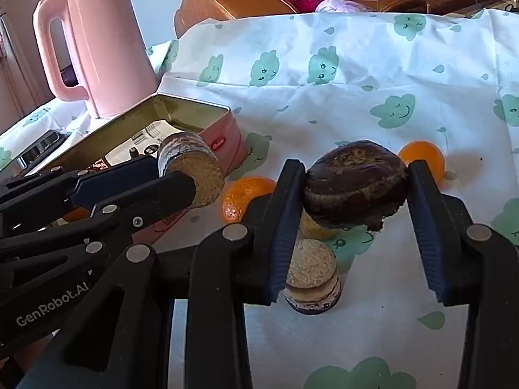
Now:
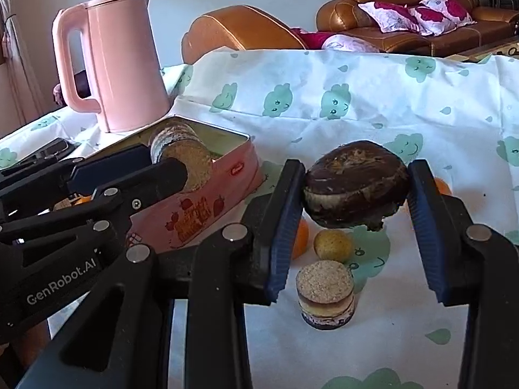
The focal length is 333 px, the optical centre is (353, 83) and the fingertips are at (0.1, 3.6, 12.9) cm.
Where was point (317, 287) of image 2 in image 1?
[296, 270]
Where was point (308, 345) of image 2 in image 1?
[293, 333]
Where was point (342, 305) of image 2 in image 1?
[325, 288]
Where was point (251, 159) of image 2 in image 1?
[234, 132]
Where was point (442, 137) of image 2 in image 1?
[435, 98]
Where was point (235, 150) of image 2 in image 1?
[215, 123]
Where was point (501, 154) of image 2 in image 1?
[498, 114]
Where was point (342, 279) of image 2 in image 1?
[323, 260]
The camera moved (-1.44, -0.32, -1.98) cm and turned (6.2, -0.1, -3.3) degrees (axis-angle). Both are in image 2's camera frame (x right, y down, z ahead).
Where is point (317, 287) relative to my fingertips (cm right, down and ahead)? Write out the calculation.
Match in image 1: (296, 270)
Lens distortion: too large to triangulate
Estimated depth ≈ 15.5 cm
Right of the camera ≈ -2.0 cm
Down from the camera ≈ 11.1 cm
Offset = (right, down, depth) - fingertips = (-2.0, 11.1, 15.5) - (0.1, 3.6, 12.9) = (-2.1, 7.5, 2.6) cm
Between the fingers? no
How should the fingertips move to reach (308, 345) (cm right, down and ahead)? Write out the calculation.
Match in image 1: (293, 333)
Lens distortion: too large to triangulate
Estimated depth ≈ 14.2 cm
Right of the camera ≈ -2.5 cm
Down from the camera ≈ 14.7 cm
Offset = (right, down, depth) - fingertips = (-2.5, 14.7, 14.2) - (0.1, 3.6, 12.9) = (-2.6, 11.1, 1.3) cm
Between the fingers? no
